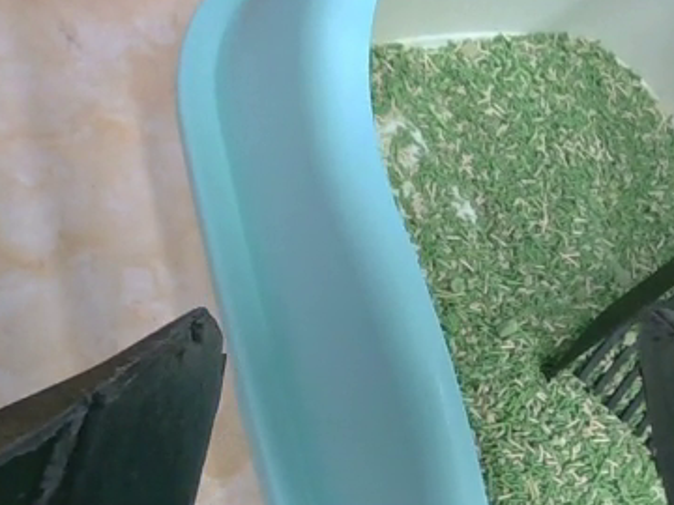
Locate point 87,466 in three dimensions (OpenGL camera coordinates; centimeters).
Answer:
(-3.1, -2.7, -9.7)

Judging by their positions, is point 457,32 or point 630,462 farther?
point 457,32

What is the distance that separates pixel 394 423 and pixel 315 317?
4.3cm

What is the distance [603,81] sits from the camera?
1.421ft

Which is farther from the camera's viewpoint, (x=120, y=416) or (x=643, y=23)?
(x=643, y=23)

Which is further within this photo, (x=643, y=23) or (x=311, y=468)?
(x=643, y=23)

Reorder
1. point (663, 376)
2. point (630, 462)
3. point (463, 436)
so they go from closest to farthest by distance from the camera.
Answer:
point (663, 376) → point (463, 436) → point (630, 462)

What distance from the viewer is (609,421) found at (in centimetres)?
35.7

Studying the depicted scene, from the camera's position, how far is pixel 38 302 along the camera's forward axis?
12.68 inches

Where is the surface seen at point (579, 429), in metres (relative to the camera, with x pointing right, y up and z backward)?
(0.120, -0.088, -0.351)

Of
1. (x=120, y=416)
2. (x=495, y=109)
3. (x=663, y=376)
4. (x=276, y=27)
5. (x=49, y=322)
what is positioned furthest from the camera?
(x=495, y=109)

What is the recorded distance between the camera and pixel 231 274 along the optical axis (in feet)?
0.840

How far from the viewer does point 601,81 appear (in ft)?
1.420

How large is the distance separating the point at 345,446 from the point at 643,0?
325 mm

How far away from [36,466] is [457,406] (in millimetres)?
132

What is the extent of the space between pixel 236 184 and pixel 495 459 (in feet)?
0.602

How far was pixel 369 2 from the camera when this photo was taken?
0.680 feet

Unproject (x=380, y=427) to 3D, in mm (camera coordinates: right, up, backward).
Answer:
(13, -49, -208)

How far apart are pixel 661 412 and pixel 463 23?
0.319 meters

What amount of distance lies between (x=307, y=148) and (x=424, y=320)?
2.44 inches

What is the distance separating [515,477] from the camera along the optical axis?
0.340 metres

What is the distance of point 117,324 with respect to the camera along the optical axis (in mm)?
329

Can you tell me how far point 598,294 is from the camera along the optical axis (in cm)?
37.8
